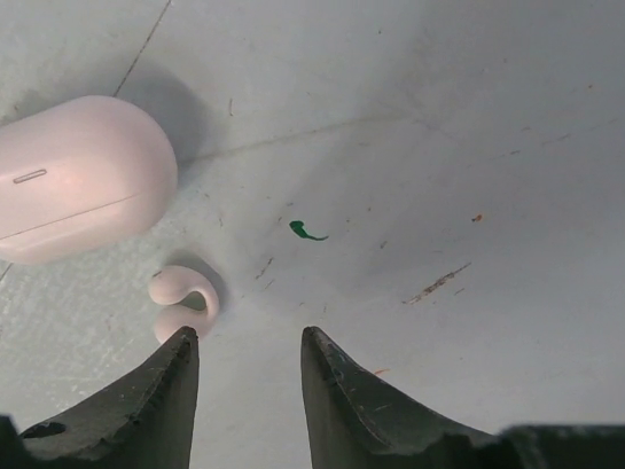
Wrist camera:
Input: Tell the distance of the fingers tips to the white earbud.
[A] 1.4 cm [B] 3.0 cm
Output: B
